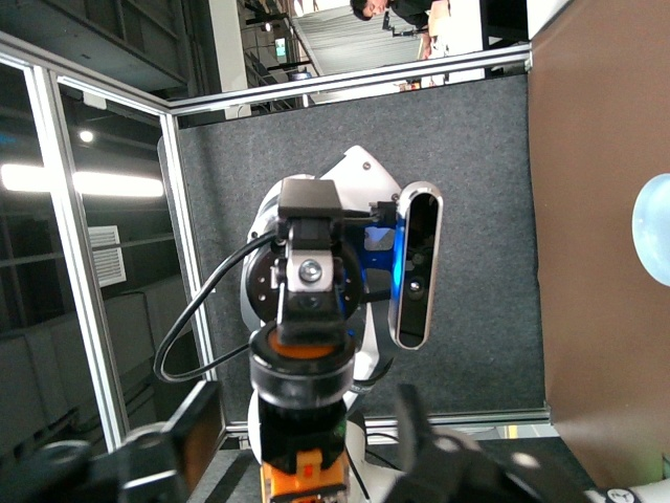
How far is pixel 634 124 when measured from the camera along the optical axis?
29.33 inches

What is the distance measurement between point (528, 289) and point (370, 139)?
73.3cm

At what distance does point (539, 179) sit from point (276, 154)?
0.874 m

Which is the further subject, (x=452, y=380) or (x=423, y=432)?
(x=452, y=380)

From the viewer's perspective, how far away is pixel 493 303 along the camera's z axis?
4.521 ft

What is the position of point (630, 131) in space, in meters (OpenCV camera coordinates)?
(0.557, -0.232, 0.761)

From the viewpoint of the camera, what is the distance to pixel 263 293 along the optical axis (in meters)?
0.272

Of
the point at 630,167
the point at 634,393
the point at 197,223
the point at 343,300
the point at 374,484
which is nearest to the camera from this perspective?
the point at 343,300

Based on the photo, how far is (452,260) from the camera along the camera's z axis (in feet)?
4.551

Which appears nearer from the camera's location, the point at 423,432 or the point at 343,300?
the point at 423,432

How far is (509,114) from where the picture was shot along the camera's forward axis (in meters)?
1.285

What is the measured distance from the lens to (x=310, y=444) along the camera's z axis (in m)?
0.187

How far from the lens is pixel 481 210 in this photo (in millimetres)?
1346

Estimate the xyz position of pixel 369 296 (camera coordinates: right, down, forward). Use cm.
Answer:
(2.3, 3.1, 29.7)

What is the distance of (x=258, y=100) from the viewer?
132.2cm

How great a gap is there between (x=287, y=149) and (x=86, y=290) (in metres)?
0.812

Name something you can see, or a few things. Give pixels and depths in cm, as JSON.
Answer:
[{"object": "switch", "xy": [304, 420], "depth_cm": 18.2}]

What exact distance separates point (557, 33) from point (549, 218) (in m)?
0.490
